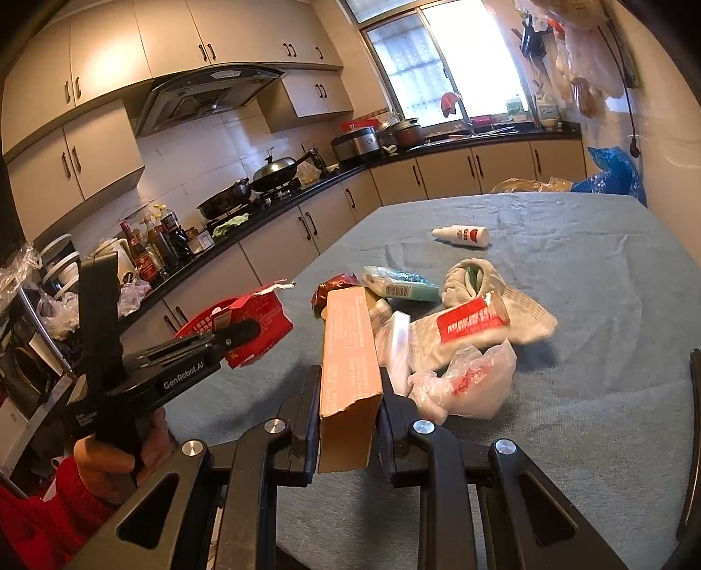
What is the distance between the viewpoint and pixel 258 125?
1.652 m

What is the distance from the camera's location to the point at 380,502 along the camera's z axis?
0.129 m

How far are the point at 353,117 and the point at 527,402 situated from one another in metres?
2.526

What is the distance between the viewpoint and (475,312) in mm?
193

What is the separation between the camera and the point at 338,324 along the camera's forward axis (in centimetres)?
13.2

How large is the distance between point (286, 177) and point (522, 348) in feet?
5.098

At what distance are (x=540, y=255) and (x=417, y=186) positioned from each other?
1532 millimetres

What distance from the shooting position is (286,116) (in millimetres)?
1607

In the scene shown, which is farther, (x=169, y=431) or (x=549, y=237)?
(x=549, y=237)

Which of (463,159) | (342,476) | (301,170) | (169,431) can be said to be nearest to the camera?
(342,476)

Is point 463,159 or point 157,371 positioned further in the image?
point 463,159

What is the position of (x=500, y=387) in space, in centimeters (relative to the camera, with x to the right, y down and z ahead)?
(9.2, 6.1, 13.8)

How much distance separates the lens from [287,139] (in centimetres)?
187.9

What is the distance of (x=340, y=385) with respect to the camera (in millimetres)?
95

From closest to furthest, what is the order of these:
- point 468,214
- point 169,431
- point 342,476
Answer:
1. point 342,476
2. point 169,431
3. point 468,214

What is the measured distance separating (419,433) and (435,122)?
7.896 feet

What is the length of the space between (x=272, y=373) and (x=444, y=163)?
163.2cm

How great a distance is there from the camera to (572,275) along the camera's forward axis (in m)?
0.239

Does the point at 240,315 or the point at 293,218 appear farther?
the point at 293,218

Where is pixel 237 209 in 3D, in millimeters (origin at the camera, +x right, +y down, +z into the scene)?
(-592, -407, 1305)

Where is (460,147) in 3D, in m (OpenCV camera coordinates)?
(0.657, -0.830, 1.388)

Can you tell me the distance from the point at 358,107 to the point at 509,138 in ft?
4.555

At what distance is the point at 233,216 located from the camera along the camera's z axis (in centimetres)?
127.0
